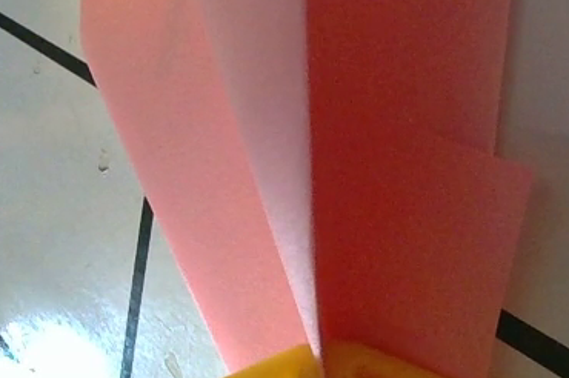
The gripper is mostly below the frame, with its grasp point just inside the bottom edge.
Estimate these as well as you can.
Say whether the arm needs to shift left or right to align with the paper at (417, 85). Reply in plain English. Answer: Relative to my fingers, the paper at (417, 85) is on my right.
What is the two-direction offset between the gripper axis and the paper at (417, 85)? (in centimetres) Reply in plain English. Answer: In the gripper's own frame, pointing the fingers straight at the paper at (417, 85) calls for a shift of 1.2 centimetres right and 4.5 centimetres up.
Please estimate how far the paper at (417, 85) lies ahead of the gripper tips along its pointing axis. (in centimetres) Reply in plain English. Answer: For the fingertips to be even with the paper at (417, 85), the arm must advance 0.7 centimetres.
